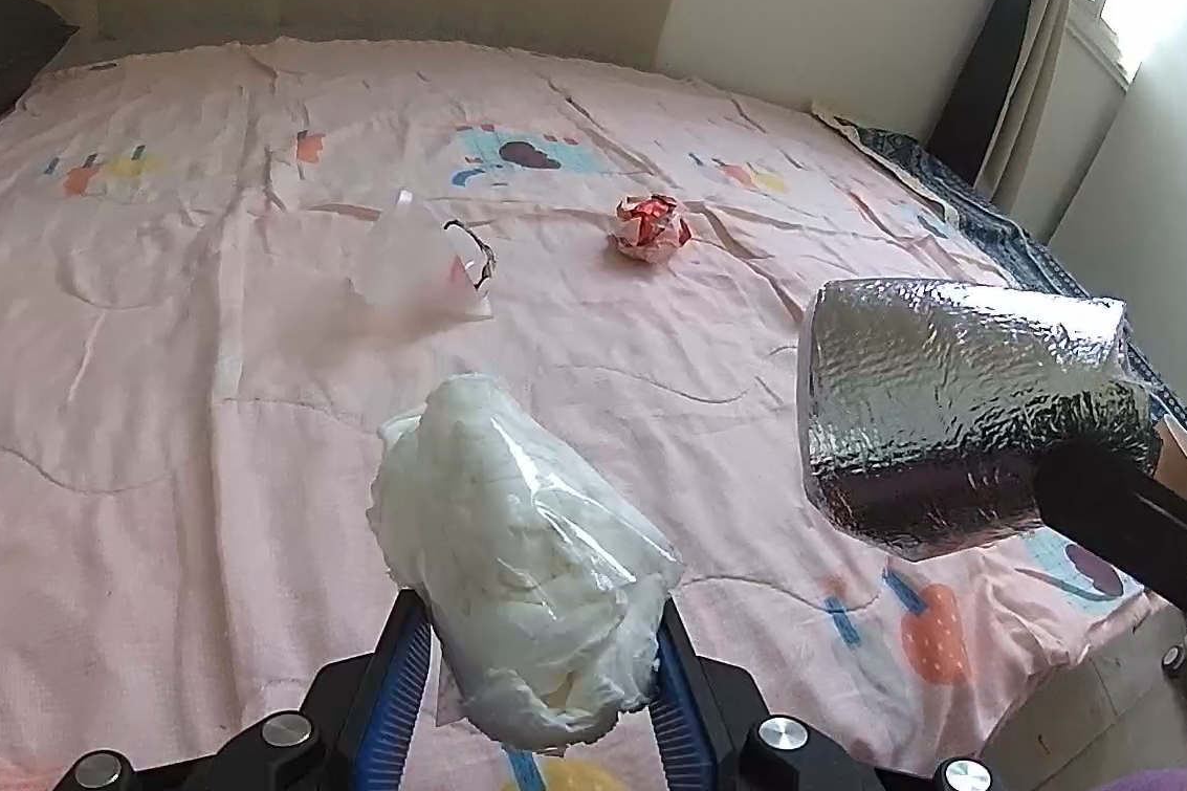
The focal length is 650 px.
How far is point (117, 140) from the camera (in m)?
0.410
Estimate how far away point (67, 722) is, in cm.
14.5
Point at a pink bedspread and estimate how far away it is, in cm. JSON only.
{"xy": [69, 518], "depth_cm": 19.2}
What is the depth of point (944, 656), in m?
0.216
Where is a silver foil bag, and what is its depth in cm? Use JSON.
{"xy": [937, 390], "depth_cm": 10.5}
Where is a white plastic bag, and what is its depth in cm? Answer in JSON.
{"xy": [546, 579], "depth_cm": 9.9}
